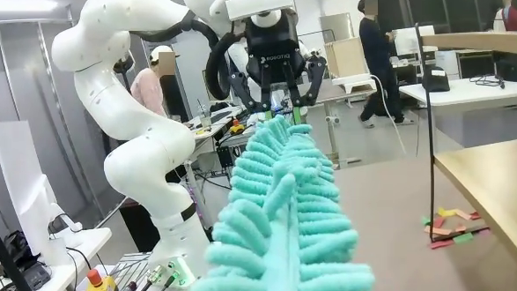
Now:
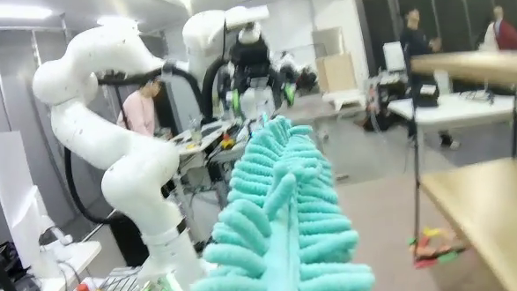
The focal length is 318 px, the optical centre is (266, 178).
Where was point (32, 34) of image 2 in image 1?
[38, 26]
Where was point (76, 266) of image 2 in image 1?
[86, 253]
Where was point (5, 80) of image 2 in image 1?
[13, 73]
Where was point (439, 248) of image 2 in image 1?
[455, 228]
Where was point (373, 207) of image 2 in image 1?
[387, 189]
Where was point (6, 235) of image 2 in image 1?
[16, 224]
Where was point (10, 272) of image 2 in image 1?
[19, 262]
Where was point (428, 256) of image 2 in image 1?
[444, 236]
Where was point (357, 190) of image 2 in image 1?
[370, 171]
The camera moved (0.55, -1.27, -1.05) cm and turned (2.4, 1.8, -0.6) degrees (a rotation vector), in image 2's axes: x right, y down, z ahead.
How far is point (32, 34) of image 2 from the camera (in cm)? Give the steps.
In image 1: (38, 26)
Lens distortion: too large to triangulate
Estimated depth ≈ 248.1 cm
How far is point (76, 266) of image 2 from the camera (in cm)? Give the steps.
In image 1: (86, 253)
Lens distortion: too large to triangulate
Estimated depth ≈ 82.4 cm
